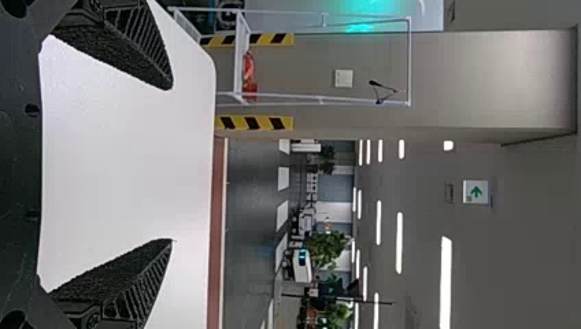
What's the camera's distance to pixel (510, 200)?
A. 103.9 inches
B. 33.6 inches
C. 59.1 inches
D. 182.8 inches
A.
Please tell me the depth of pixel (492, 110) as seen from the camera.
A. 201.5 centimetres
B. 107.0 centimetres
A.
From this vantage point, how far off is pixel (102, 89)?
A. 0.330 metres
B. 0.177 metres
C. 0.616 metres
A.
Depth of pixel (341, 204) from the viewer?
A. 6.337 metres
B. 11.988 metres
B.
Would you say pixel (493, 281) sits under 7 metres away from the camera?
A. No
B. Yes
B.
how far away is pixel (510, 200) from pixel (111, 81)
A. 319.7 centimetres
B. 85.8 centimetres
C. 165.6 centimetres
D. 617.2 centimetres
A.
